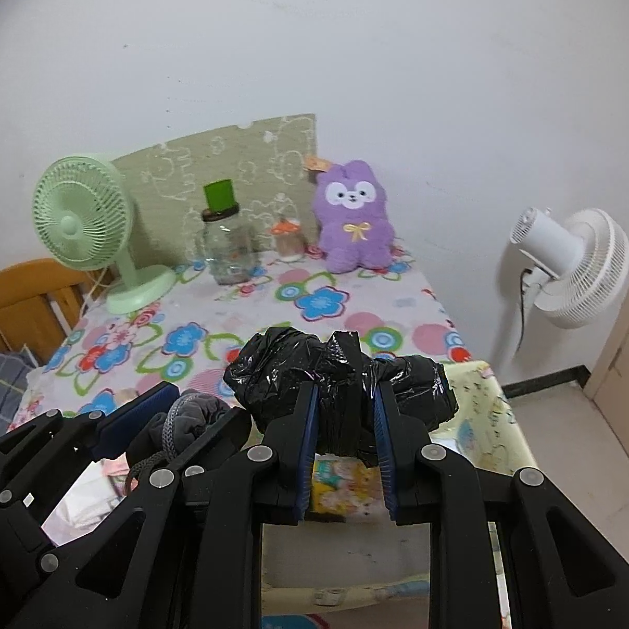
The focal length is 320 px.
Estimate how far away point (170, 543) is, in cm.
4.9
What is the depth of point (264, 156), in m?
0.58
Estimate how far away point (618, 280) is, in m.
0.45
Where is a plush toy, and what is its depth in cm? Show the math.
Location: (348, 202)
Endpoints: (320, 222), (386, 211)
Apparent size = sqrt((386 - 320)^2 + (222 - 211)^2) = 67 px
Real size: about 12.2 cm
Depth = focal length * real size / apparent size = 320 * 12.2 / 67 = 58.3 cm
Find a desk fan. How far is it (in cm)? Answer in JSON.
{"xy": [82, 206], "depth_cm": 36.3}
